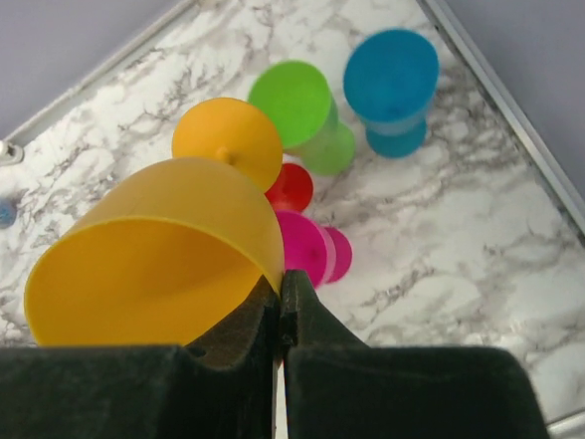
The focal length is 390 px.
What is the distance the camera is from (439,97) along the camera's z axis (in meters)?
0.481

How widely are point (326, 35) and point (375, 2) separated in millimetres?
75

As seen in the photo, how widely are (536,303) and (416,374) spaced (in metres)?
0.488

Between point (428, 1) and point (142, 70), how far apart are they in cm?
42.9

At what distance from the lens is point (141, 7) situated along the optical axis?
59.8 cm

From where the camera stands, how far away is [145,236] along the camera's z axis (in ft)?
0.568

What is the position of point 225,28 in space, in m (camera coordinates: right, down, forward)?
(-0.099, -0.281, 0.581)

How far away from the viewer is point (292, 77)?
0.371 meters

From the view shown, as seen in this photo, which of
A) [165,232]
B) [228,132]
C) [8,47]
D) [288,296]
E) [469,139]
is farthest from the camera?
[8,47]

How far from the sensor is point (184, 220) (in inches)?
4.30

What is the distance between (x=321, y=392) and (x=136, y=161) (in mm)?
635

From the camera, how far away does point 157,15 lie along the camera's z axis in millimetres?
618

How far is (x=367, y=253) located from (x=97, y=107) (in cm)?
49.0

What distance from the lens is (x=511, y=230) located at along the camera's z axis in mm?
445

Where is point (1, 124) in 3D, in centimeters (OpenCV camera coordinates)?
(-49.6, -16.1, 67.5)

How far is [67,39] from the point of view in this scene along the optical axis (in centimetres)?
58.9

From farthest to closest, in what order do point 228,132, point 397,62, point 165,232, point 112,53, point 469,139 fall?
point 112,53 > point 469,139 > point 397,62 > point 228,132 > point 165,232

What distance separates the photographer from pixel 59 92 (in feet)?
2.194

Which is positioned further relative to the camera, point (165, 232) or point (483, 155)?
point (483, 155)

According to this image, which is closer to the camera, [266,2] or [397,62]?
[397,62]

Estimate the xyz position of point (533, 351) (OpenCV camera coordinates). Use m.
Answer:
(0.273, 0.150, 0.429)

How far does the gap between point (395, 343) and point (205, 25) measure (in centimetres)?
52.6

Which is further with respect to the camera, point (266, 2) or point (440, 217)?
point (266, 2)
